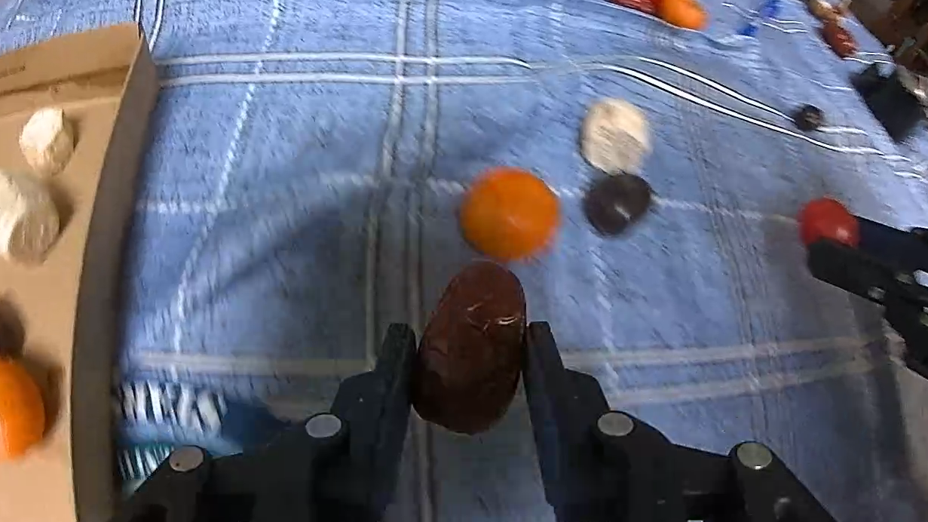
What's the actual width across the dark red date?
A: 46 mm
B: 25 mm
B
Farther one, the dark red date or the cardboard box?
A: the cardboard box
B: the dark red date
A
Kindly provide the distance between the cardboard box at (124, 129) and the dark fruit at (617, 202).
A: 414 mm
B: 192 mm
C: 89 mm
D: 890 mm
B
